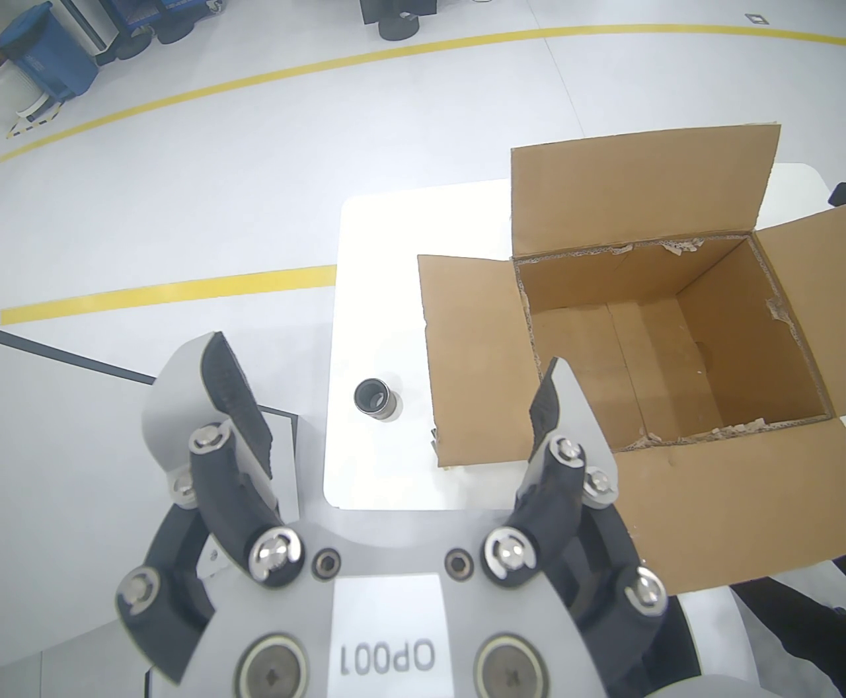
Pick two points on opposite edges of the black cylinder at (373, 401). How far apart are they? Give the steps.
True size ~ 4.9 cm
Edges: (363, 412), (388, 387)
Size in pixels = sqrt((388 - 363)**2 + (412 - 387)**2) = 35 px
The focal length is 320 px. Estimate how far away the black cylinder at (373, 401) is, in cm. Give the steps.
Depth = focal length * true size / size in pixels = 320 * 4.9 / 35 = 44.8 cm
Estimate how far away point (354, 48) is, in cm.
185.6
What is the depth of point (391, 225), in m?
0.622
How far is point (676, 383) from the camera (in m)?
0.458
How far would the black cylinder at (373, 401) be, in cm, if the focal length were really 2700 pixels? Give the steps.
Depth = focal length * true size / size in pixels = 2700 * 4.9 / 35 = 378.0 cm
